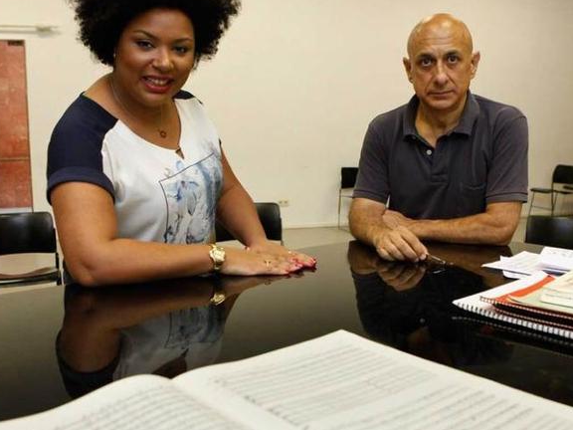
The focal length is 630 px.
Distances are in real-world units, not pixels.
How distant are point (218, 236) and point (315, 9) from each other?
5.15m

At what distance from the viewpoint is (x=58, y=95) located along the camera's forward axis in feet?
21.1

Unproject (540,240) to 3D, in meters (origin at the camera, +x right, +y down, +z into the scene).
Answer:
(0.96, 0.10, 2.43)

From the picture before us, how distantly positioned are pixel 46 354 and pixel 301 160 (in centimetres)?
659

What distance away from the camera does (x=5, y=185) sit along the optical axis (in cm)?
850

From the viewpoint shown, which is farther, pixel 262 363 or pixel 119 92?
pixel 119 92

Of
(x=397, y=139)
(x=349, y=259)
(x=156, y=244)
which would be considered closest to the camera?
(x=156, y=244)

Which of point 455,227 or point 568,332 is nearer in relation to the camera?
point 568,332

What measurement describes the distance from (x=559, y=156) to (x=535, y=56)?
1.42 meters

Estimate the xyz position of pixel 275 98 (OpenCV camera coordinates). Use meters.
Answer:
(-0.13, -1.33, 7.22)

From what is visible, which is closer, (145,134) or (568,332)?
(568,332)

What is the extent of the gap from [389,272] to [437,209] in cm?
91

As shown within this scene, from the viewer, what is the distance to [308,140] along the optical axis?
7.43 m

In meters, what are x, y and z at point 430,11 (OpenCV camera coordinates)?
(1.75, -2.48, 7.80)

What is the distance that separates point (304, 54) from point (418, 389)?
269 inches

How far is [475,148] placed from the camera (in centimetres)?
229

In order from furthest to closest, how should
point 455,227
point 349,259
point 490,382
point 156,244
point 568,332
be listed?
1. point 455,227
2. point 349,259
3. point 156,244
4. point 568,332
5. point 490,382

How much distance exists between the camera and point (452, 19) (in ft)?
7.43

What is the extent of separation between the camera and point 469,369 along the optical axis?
87cm

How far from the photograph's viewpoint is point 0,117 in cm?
821

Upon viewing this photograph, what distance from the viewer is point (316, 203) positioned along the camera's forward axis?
24.7 feet

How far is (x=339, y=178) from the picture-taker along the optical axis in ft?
25.0

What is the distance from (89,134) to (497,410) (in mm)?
1099
